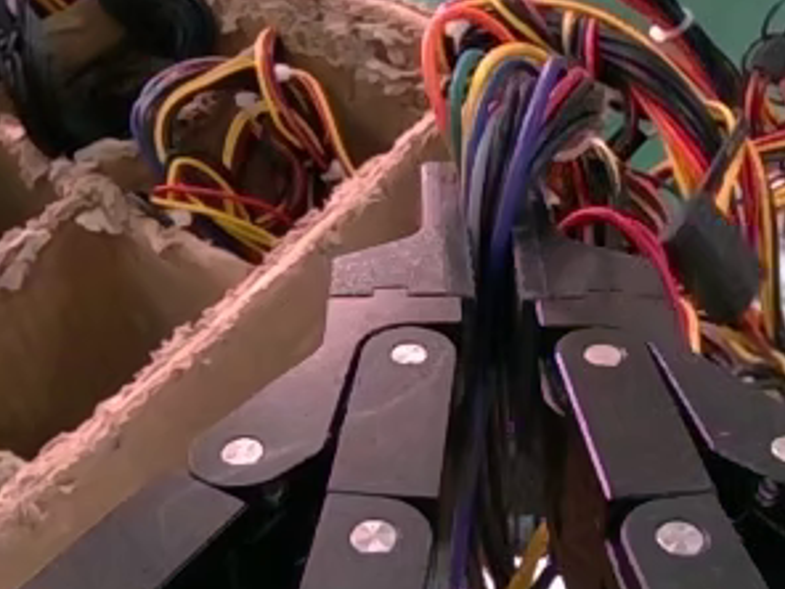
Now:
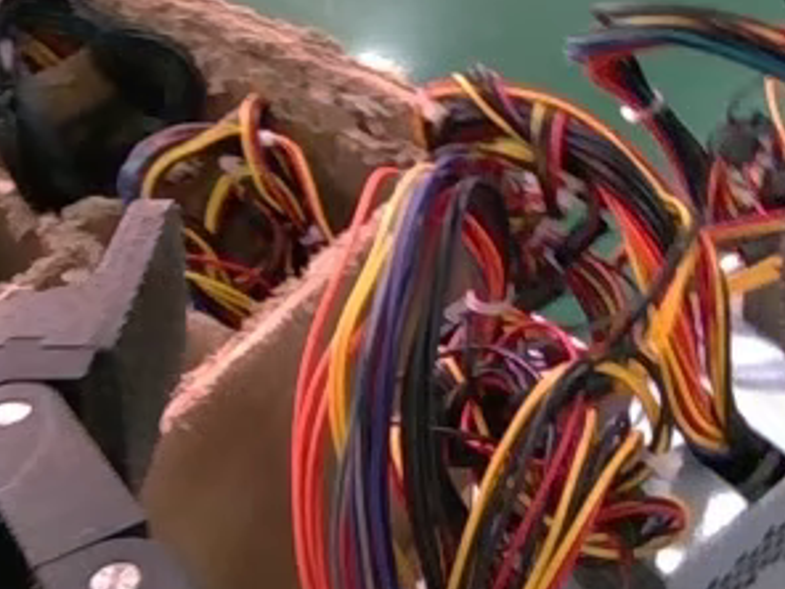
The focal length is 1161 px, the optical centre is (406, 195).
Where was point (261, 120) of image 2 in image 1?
[275, 54]
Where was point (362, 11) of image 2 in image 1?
out of view
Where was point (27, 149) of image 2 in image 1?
[36, 93]
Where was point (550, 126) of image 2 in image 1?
[581, 33]
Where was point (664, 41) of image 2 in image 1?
out of view
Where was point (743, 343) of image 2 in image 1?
out of view
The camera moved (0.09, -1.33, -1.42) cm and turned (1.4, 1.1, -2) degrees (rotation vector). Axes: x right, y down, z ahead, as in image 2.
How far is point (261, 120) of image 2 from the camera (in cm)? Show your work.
Same point in image 1: (275, 54)
Lens distortion: small
Corrected for the turn = (275, 54) rotated by (-1.4, -1.1, 2) degrees = (257, 78)
Disparity in y = 78 - 120 = -42 px
Pixels from centre = 78 - 195 = -117 px
Depth = (focal length × move down - pixels from centre × move ahead) / disparity = (1161 × (-1.33) - (-117) × (-1.42)) / (-42) = (-1544.13 - 166.14) / (-42) = -1710.27 / (-42) = 40.7 cm
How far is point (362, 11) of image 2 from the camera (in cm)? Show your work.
Same point in image 1: out of view, so can't triangulate
Estimated depth ≈ 198.6 cm
